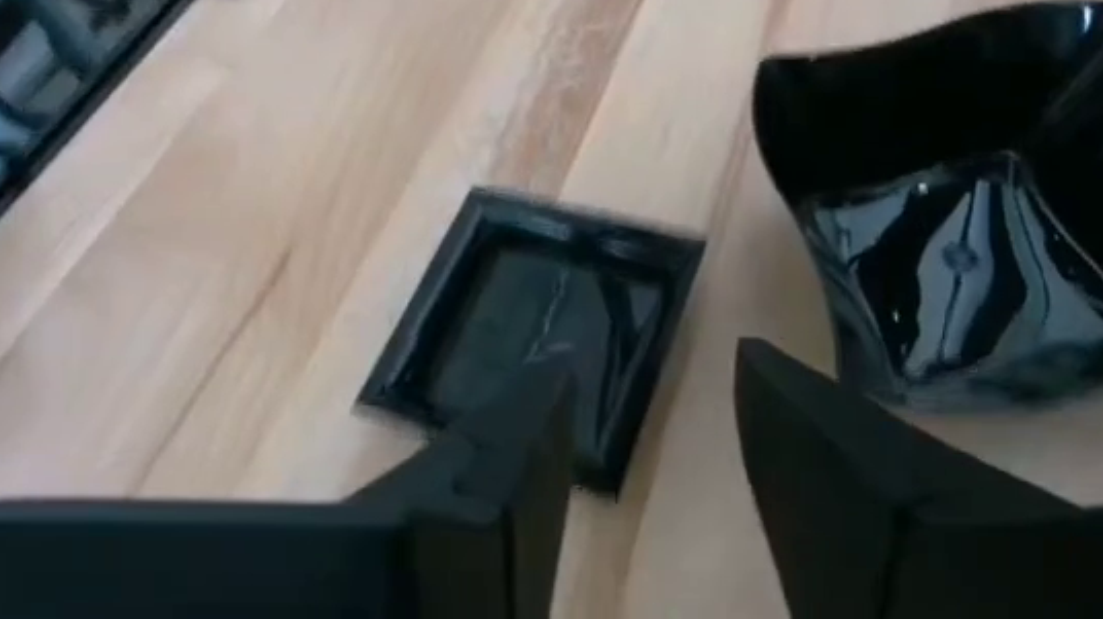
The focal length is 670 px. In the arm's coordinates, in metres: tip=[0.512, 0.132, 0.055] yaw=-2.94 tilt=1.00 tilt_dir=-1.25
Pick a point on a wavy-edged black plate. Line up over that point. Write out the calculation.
Wavy-edged black plate: at (994, 270)
Going straight down, the gripper lands at: (667, 456)
Error right in the image ~ 0.078 m
Error up in the image ~ 0.036 m
Image right, in the arm's axes = (cos(yaw), sin(yaw)) = (cos(-2.94), sin(-2.94)) = (-0.980, -0.200)
Image up, in the arm's axes = (-sin(yaw), cos(yaw)) = (0.200, -0.980)
Move = error right * image right + error up * image up = 0.078 * (-0.980, -0.200) + 0.036 * (0.200, -0.980) = (-0.069, -0.051) m
New position = tip + move = (0.512, 0.132) + (-0.069, -0.051) = (0.443, 0.081) m
Distance to move = sqrt((-0.069)**2 + (-0.051)**2) = 0.086 m
Lined up before moving (within 0.02 m)? 0.086 >= 0.02, so no
